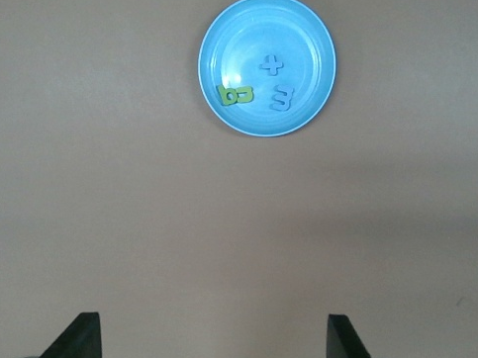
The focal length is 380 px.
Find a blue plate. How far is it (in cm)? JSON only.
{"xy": [266, 67], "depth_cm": 57.1}
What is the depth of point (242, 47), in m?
0.569
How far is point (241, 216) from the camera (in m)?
0.619
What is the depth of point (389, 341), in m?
0.648
